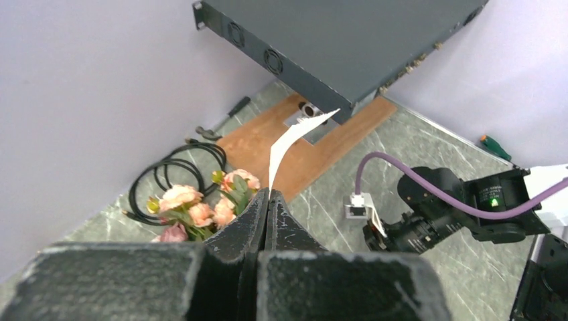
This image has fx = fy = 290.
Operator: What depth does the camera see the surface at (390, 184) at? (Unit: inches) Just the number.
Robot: 25.4
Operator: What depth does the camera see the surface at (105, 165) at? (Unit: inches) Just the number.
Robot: 20.9
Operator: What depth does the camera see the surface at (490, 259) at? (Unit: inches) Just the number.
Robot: 22.1
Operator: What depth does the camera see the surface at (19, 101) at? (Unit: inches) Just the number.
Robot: 14.5
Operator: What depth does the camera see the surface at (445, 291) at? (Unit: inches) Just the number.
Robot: 20.5
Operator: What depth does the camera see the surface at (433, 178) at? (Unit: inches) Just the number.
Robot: 14.6
